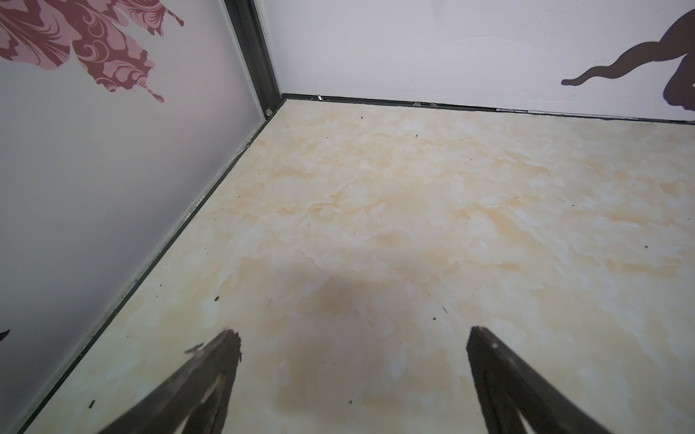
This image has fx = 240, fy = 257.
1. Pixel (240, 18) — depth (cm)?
35.8 centimeters.
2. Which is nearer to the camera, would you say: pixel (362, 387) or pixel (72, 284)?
Pixel (362, 387).
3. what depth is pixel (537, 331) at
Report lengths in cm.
17.4 centimeters.
